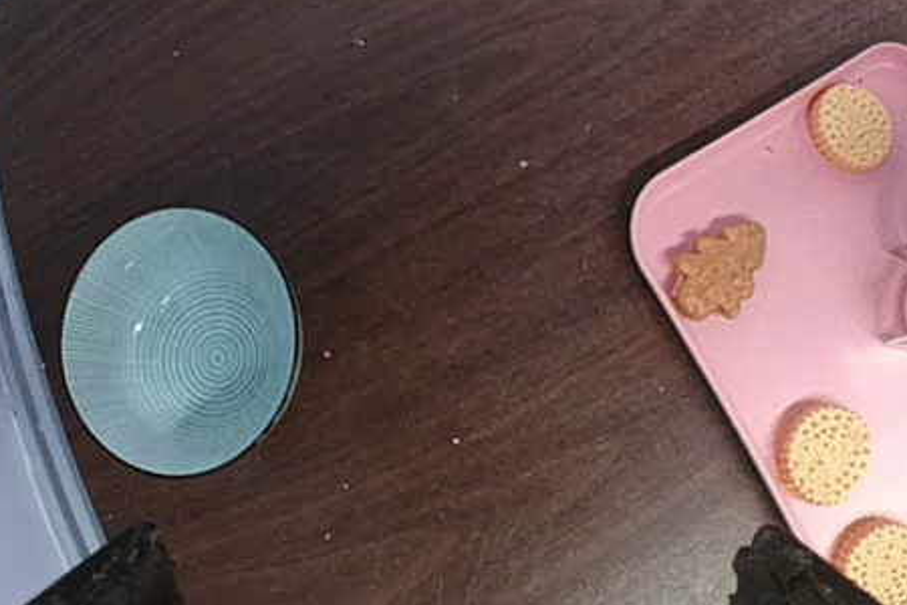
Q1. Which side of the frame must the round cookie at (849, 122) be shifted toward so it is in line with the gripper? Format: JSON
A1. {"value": "left"}

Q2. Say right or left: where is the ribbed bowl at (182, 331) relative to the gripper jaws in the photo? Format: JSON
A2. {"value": "left"}

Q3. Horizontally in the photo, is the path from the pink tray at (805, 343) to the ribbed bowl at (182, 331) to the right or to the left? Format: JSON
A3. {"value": "left"}

